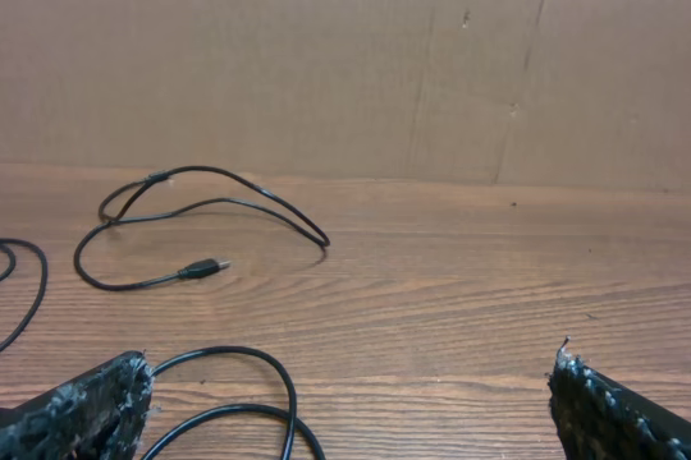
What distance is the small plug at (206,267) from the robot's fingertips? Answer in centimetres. Approx. 32.7 centimetres.
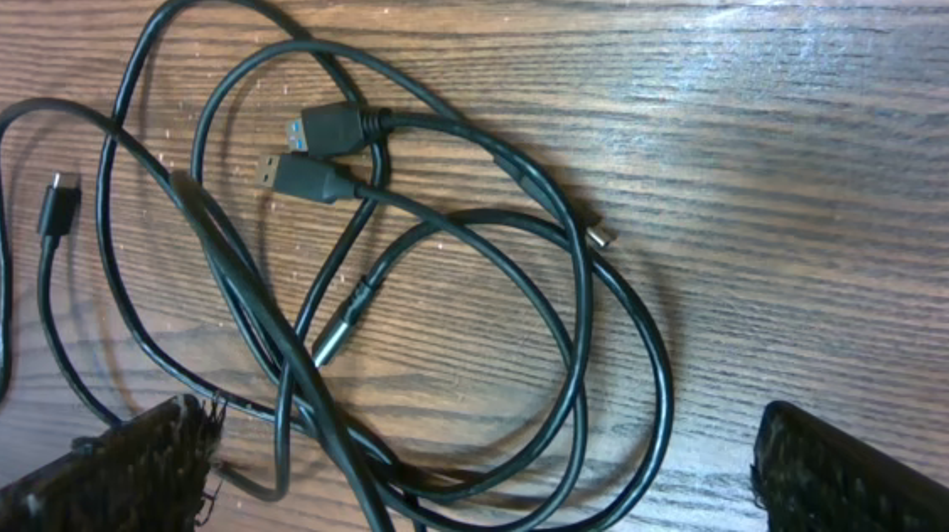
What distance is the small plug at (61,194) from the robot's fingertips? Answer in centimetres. Approx. 25.0 centimetres.
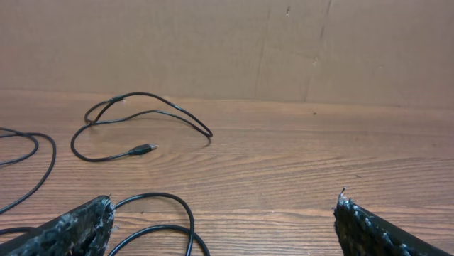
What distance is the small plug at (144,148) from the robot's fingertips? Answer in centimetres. Approx. 32.7 centimetres.
